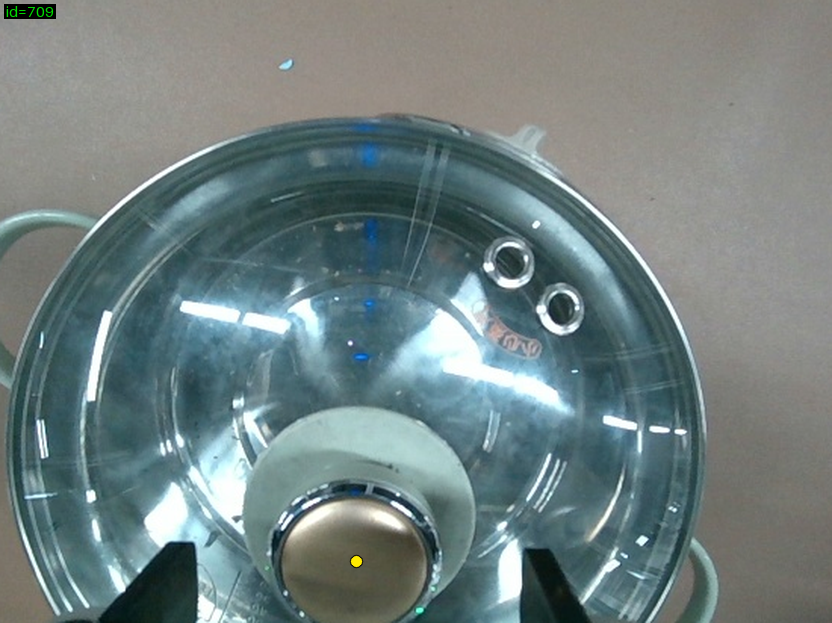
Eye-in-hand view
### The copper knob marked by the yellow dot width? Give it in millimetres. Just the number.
38

